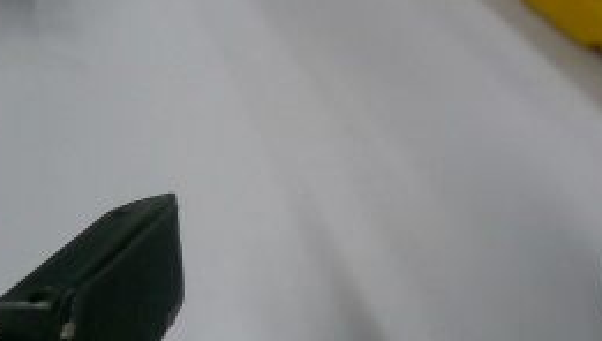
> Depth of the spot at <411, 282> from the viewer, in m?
0.183
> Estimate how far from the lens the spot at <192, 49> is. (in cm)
29.1
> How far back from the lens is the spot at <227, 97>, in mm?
263
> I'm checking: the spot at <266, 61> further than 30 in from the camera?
No.
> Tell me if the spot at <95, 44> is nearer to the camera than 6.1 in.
No.
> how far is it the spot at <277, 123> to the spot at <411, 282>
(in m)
0.104
